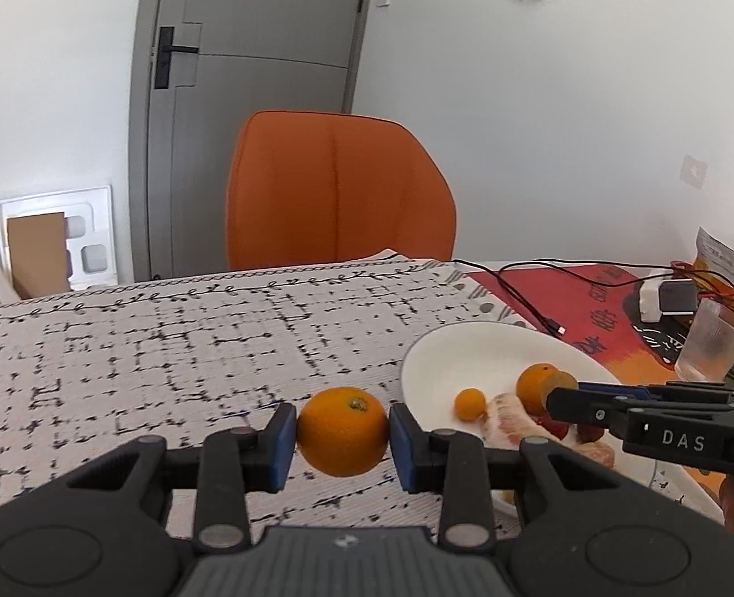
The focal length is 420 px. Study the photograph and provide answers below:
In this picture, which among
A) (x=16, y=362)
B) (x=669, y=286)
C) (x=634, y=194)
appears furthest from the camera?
(x=634, y=194)

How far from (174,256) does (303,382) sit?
1.465 metres

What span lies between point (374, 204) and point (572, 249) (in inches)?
19.29

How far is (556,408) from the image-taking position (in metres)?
0.203

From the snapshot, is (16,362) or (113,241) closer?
(16,362)

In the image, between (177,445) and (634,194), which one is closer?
(177,445)

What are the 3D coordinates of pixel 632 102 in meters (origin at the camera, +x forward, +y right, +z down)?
(0.697, 0.573, -0.423)

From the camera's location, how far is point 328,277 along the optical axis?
0.470 m

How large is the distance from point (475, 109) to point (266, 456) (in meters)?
1.210

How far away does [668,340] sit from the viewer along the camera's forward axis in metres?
0.513

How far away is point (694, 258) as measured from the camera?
64.1 cm

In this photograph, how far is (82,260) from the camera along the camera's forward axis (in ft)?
4.359

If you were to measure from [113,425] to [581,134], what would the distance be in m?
1.009

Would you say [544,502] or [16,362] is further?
[16,362]

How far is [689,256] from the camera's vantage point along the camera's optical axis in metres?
0.652

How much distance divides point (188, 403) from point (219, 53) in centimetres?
146.2

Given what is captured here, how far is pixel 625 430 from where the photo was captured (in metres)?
0.154

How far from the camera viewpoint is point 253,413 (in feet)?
0.883

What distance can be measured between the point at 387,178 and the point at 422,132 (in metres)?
0.613

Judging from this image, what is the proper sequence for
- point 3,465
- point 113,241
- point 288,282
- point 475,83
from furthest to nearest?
point 113,241
point 475,83
point 288,282
point 3,465

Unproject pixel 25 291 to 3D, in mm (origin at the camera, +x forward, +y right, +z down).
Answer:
(1202, -1289, -41)

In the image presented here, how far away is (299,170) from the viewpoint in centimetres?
69.3

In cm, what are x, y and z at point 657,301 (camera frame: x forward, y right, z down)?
(53.3, 44.8, 0.1)
